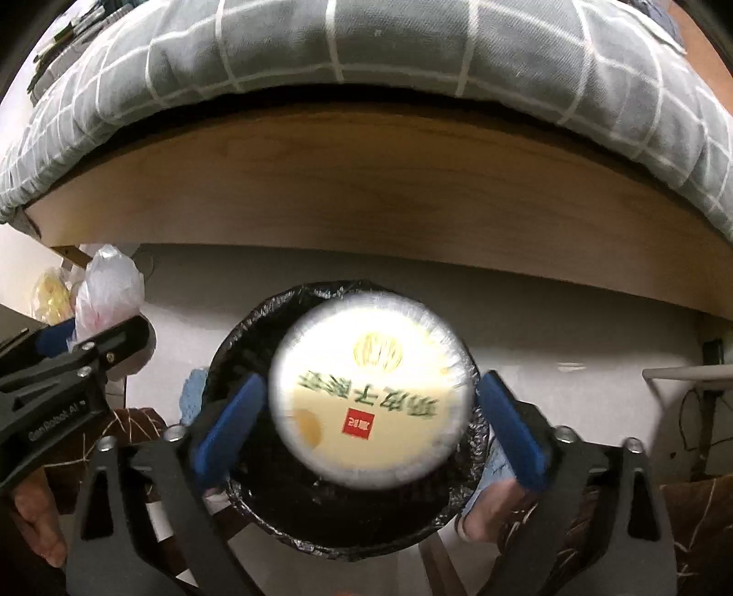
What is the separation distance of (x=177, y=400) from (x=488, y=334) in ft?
2.162

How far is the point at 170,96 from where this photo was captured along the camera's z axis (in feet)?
0.282

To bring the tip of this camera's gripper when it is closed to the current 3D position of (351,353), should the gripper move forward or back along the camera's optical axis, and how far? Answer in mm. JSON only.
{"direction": "back", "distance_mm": 23}

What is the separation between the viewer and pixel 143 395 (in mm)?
482

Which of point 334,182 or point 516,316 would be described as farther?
point 516,316

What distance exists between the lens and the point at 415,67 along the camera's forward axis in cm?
7.8

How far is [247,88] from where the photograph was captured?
0.310 feet

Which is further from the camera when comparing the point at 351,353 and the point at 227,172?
the point at 227,172

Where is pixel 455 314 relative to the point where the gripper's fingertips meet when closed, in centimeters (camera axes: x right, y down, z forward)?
(15.1, -0.9, 37.9)

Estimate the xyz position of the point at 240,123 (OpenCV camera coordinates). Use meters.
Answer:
(-0.078, -0.103, 0.130)

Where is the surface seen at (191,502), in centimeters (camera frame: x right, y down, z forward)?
(-4.1, 4.6, 4.1)

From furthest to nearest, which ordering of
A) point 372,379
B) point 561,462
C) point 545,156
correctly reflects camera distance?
1. point 545,156
2. point 372,379
3. point 561,462

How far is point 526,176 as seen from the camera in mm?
143

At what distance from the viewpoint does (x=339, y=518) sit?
24.1 cm

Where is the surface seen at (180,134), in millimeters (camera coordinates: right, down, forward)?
(-129, -110, 132)

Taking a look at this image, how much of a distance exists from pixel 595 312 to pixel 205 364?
85.3 cm

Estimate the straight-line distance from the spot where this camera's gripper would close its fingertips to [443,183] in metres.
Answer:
0.125

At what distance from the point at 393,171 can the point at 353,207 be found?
0.171ft

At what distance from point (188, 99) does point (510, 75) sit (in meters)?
0.148

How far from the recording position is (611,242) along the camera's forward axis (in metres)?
0.177

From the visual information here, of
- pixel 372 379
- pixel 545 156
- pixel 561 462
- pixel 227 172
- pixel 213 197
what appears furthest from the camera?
pixel 213 197

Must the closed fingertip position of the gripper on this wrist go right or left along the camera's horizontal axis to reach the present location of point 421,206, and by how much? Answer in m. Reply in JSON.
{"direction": "right", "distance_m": 0.034}

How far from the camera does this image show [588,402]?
43.9 cm

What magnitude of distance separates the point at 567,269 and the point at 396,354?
0.240 meters

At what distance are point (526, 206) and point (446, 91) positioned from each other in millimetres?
114

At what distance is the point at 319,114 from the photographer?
125 millimetres

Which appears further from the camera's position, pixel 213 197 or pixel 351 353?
pixel 213 197
